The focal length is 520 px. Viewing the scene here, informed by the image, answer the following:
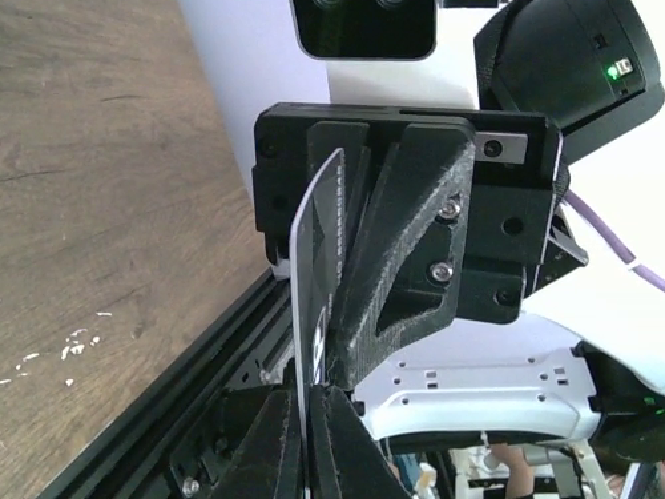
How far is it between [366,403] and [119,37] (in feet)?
1.433

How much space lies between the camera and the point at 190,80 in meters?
0.646

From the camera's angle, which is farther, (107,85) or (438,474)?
(438,474)

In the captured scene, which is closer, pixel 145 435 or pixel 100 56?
pixel 145 435

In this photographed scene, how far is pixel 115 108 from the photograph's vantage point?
0.489 m

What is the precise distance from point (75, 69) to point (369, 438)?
0.481m

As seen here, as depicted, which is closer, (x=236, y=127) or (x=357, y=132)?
(x=357, y=132)

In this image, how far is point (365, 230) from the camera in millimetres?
127

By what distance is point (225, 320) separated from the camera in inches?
22.98

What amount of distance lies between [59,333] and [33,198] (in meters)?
0.101

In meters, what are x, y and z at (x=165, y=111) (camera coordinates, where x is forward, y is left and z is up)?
(0.574, 0.189, 0.156)

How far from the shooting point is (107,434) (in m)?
0.387

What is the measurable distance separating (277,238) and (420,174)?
0.075m

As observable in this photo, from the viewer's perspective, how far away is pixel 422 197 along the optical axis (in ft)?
0.437

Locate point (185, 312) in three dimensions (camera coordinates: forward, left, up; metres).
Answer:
(0.520, 0.148, -0.063)

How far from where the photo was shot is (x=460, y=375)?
0.452m

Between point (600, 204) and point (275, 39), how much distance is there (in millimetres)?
483

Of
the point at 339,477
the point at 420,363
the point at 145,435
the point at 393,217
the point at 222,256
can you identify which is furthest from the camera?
the point at 222,256

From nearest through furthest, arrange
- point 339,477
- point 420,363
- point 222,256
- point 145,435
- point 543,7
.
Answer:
point 339,477 < point 543,7 < point 145,435 < point 420,363 < point 222,256

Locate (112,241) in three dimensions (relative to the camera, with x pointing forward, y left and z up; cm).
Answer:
(44.3, 19.2, 0.7)

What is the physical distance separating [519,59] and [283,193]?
11.8cm

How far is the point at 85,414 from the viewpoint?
1.225 ft

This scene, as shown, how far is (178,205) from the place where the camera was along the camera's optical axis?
1.818 ft
